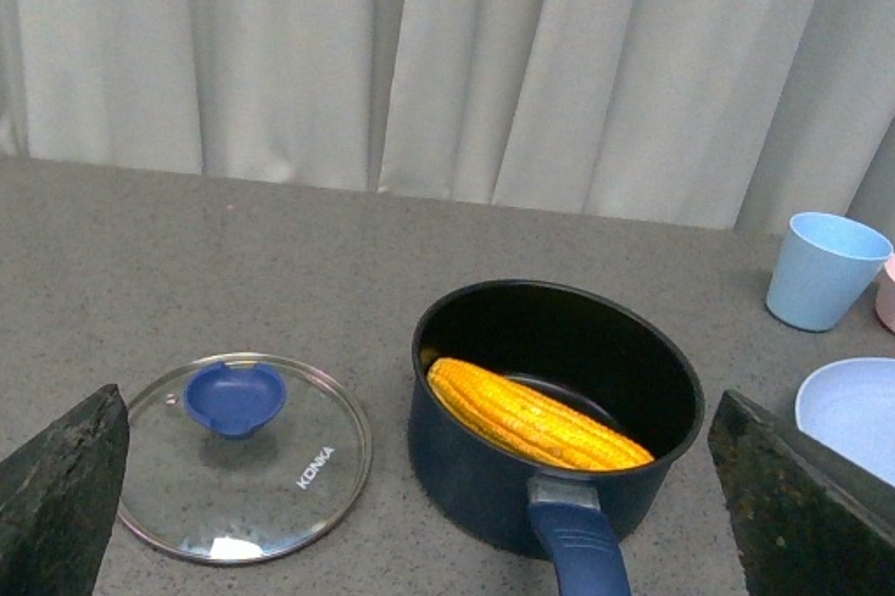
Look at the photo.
Operator: sideways and vertical correction to aim the gripper at the corn at pixel [519, 419]? [cm] Answer in JSON. Use signs: + is right and up.
Robot: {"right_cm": 8.5, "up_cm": -19.6}
Operator: How much further along its pointing direction must the tool tip go to reach the level of the corn at pixel [519, 419]? [cm] Answer in JSON.
Robot: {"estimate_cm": 22.3}
